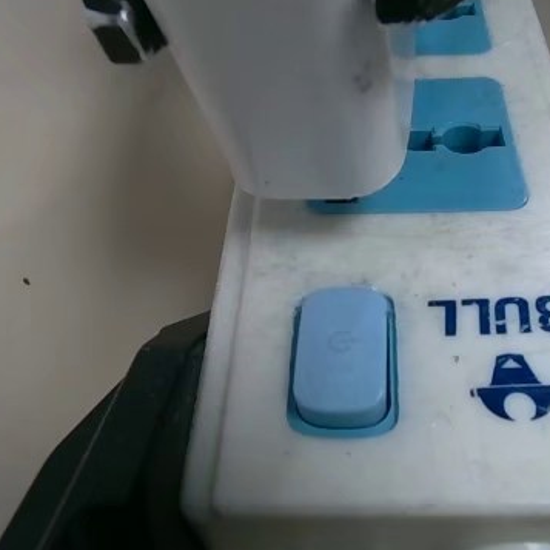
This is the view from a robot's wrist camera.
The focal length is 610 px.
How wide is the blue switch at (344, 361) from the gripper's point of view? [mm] Roughly 13 mm.
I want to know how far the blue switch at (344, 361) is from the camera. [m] Roughly 0.072 m.
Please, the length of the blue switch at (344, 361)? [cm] Roughly 1.9 cm.
